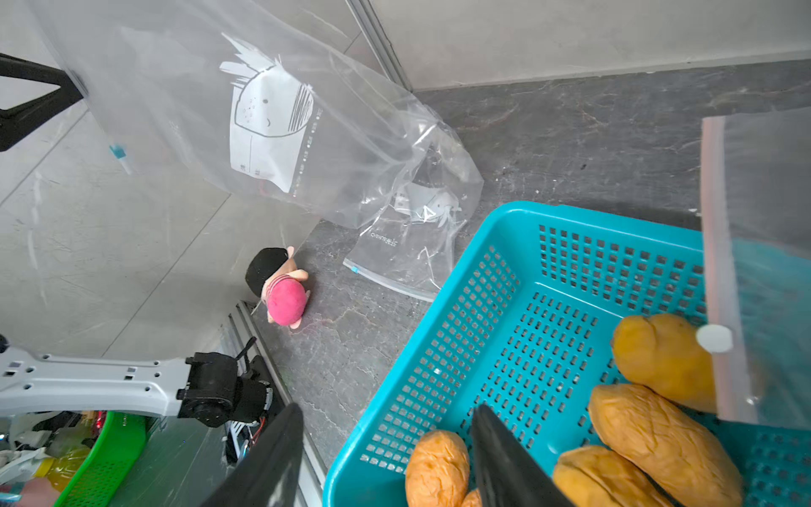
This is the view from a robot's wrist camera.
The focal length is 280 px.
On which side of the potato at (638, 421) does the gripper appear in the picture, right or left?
Left.
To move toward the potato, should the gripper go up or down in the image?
Down.
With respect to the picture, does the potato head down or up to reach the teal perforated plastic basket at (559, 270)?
Up.
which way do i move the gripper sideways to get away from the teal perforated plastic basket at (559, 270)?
Left.
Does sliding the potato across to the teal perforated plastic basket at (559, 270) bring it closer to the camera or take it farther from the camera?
Farther.
